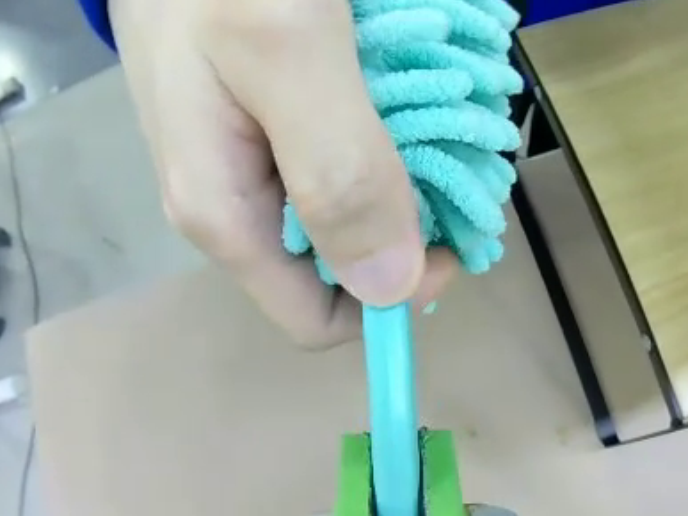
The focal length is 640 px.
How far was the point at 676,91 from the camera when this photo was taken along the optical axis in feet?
0.895

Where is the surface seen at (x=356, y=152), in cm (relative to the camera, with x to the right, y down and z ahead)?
(0.2, -1.9, 11.5)

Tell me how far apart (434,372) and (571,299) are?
0.104 metres

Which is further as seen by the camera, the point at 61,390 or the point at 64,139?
the point at 64,139

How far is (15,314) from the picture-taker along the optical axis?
1.592 metres

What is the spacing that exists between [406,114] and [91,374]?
0.407 meters

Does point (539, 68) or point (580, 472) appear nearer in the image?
point (539, 68)

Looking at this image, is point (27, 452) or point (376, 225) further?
point (27, 452)

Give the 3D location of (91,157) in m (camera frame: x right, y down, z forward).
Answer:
(-0.713, -0.288, 1.720)

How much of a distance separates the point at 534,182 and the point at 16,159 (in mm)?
1770

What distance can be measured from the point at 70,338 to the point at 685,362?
429 millimetres

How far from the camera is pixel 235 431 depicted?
16.83 inches

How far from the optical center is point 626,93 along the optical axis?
0.277 meters

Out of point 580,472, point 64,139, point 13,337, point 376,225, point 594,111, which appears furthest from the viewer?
point 64,139

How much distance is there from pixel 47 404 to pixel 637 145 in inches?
17.52

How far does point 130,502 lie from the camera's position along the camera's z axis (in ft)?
1.392

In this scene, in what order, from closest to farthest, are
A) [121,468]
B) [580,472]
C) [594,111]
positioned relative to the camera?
[594,111]
[580,472]
[121,468]

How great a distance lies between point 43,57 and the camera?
1.843m

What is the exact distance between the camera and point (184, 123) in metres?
0.130

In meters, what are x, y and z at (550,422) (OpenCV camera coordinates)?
(0.132, 0.104, 0.389)

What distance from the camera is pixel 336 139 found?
0.115 meters

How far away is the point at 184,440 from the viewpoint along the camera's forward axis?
432 mm

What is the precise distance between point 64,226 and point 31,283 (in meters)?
0.181
